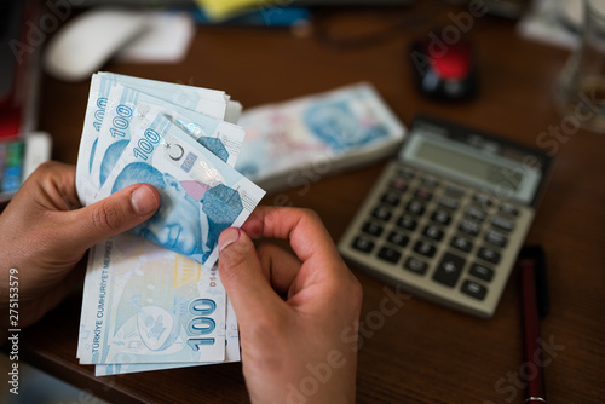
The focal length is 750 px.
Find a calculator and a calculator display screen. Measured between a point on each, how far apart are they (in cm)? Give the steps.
Calculator: pixel (448, 215), depth ≈ 43.7 cm
Calculator display screen: pixel (472, 166), depth ≈ 46.1 cm
Offset in the image plane ≈ 3.6 cm
Depth offset = 46.1 - 43.7 = 2.4 cm
Distance = sqrt(offset in the image plane^2 + depth offset^2) = sqrt(3.6^2 + 2.4^2) = 4.3 cm
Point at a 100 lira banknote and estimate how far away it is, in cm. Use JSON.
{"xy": [182, 189], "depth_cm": 37.0}
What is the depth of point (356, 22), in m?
0.592
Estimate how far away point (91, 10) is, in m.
0.574
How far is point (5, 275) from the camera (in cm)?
37.0
